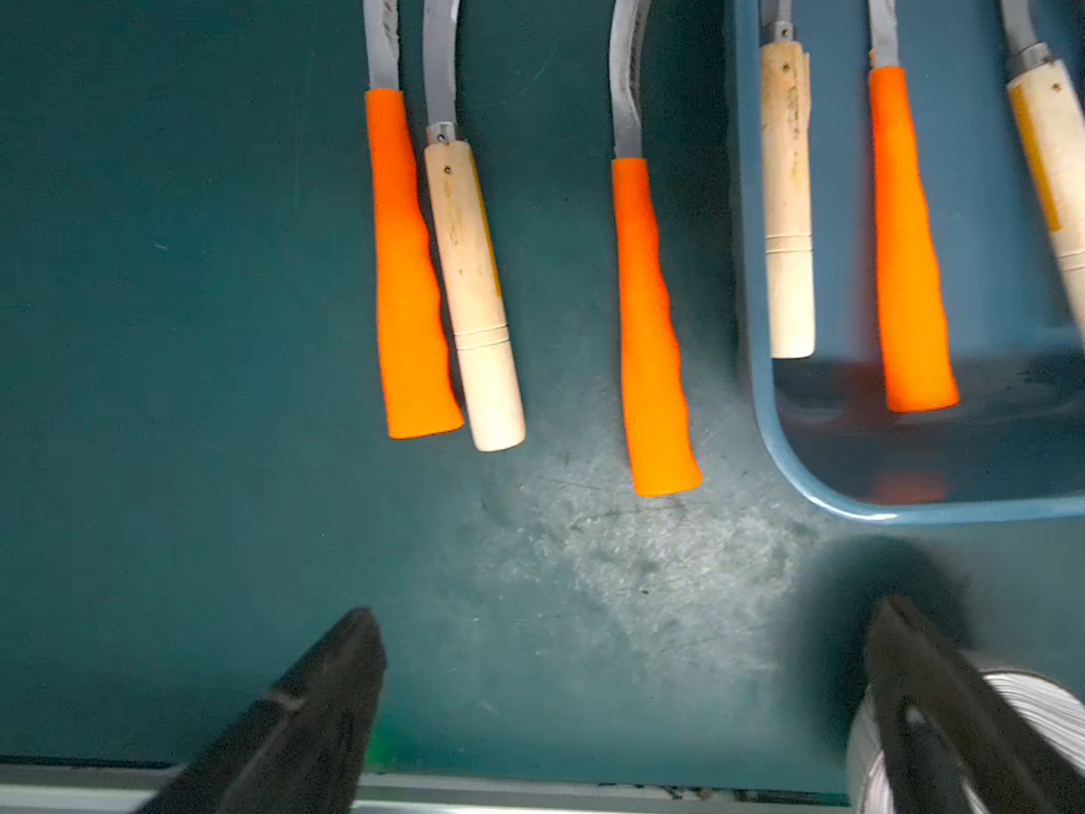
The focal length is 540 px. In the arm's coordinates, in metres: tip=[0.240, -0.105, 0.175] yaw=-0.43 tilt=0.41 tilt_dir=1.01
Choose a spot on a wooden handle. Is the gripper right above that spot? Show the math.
Wooden handle: at (491, 390)
Spot straight below the gripper: (585, 436)
Offset right in the image ≈ -0.042 m
Offset up in the image ≈ 0.025 m
Image right, in the arm's axes = (cos(yaw), sin(yaw)) = (cos(-0.43), sin(-0.43)) = (0.909, -0.417)
Image up, in the arm's axes = (-sin(yaw), cos(yaw)) = (0.417, 0.909)
Move = offset right * image right + offset up * image up = -0.042 * (0.909, -0.417) + 0.025 * (0.417, 0.909) = (-0.028, 0.040) m
Goal = tip + move = (0.240, -0.105) + (-0.028, 0.040) = (0.212, -0.065) m
Distance to move = sqrt((-0.028)^2 + 0.040^2) = 0.049 m
Lined up (within 0.02 m)? 0.049 >= 0.02, so no
